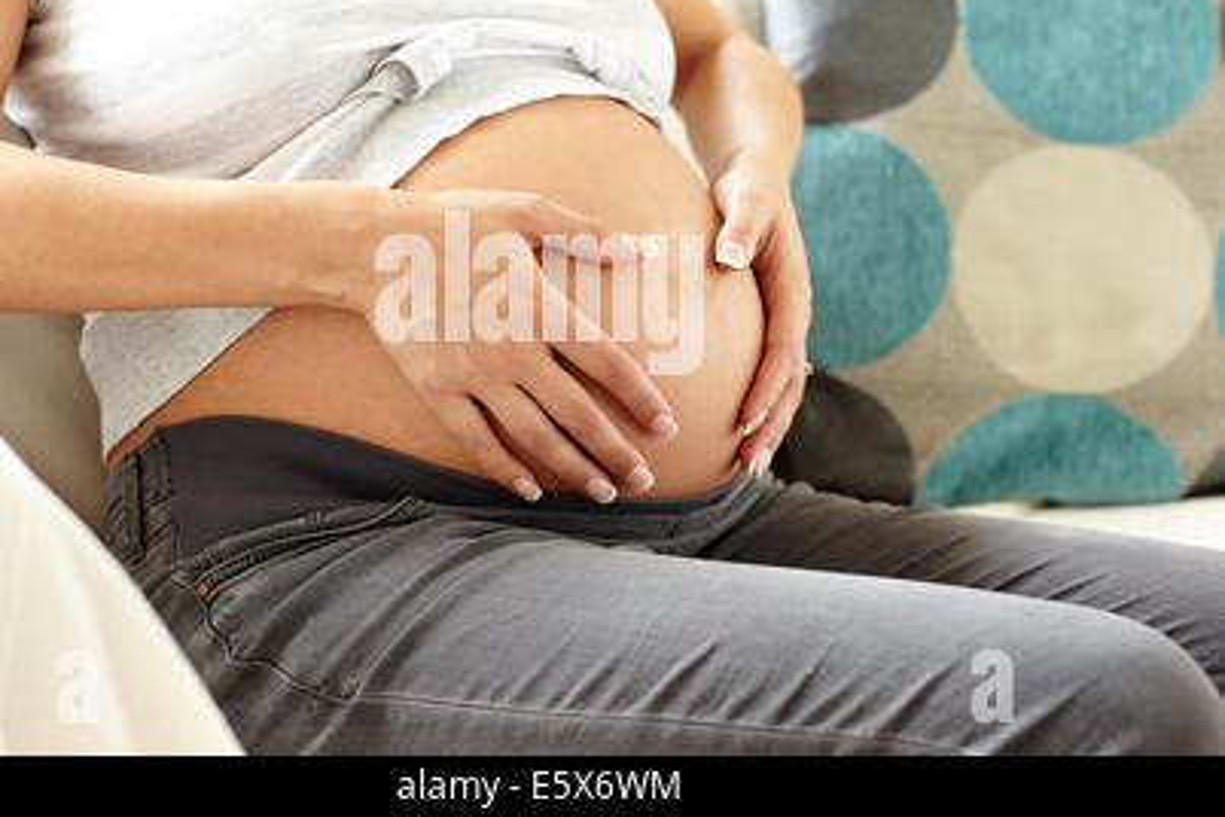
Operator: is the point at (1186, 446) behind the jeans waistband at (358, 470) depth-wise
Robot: yes
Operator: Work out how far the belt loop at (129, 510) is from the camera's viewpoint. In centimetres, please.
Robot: 120.6 centimetres
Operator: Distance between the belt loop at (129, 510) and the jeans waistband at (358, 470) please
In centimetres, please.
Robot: 12.2 centimetres
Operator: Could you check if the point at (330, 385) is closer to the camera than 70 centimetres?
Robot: no
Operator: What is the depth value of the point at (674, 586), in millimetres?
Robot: 1105 millimetres
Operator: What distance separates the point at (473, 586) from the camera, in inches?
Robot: 43.7 inches
